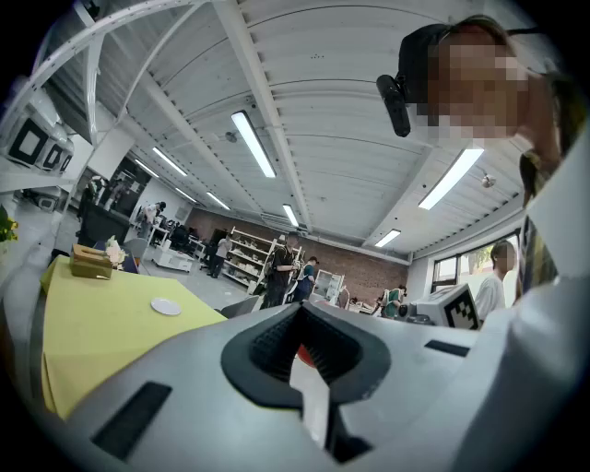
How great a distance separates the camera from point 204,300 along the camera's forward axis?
7.619 ft

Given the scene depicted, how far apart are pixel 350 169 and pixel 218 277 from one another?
5.05m

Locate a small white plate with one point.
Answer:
(167, 307)

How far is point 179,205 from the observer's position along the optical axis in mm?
4486

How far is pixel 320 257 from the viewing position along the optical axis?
195.94 inches

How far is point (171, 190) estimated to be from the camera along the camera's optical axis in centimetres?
407.0

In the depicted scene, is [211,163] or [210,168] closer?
[211,163]

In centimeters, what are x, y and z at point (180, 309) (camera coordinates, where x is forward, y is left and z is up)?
(55.1, 61.2, -39.2)

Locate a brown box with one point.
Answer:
(90, 263)

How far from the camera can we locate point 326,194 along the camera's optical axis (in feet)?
9.84

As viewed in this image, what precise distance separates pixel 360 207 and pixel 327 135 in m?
1.84

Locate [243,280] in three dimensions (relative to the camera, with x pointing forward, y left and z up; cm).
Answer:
(474.4, 193.7, -167.7)

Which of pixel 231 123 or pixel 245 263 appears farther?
pixel 245 263

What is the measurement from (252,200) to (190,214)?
3.04 metres

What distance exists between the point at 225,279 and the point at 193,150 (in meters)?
4.16

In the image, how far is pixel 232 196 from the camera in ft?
15.78

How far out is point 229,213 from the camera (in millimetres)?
5380

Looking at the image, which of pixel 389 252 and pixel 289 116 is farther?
pixel 389 252

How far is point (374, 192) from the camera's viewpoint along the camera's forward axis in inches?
92.87
